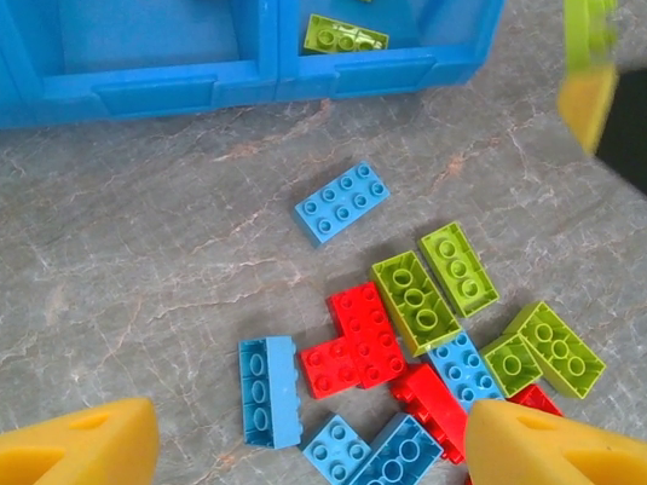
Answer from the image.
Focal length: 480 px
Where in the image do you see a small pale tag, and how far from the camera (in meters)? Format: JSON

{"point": null, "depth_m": null}

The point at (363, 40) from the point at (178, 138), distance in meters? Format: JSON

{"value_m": 0.160}

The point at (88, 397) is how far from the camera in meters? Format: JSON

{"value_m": 0.285}

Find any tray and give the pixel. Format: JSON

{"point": [166, 80]}

